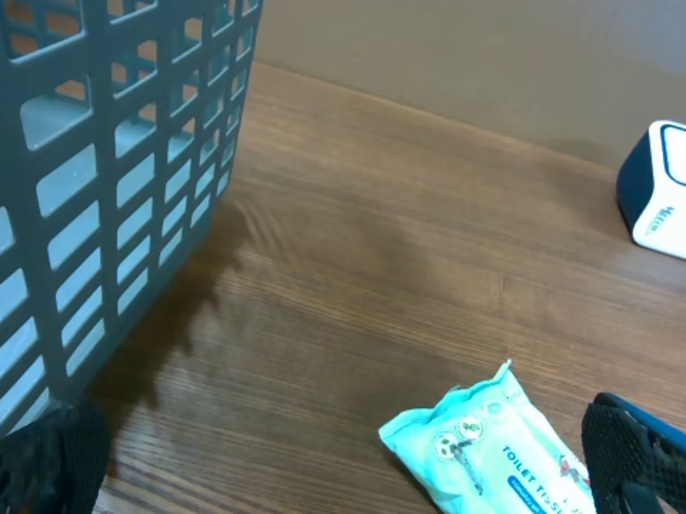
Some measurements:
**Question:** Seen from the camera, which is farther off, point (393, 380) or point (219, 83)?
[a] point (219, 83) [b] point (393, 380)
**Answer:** b

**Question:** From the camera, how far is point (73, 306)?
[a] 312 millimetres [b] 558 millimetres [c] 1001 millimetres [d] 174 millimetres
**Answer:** d

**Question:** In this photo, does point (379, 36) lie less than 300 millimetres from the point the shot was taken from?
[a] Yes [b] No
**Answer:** b

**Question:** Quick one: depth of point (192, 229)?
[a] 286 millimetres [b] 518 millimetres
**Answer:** a

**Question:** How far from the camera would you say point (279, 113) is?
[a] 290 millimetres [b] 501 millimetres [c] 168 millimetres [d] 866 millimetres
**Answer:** b

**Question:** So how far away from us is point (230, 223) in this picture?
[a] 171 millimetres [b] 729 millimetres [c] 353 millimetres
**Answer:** c

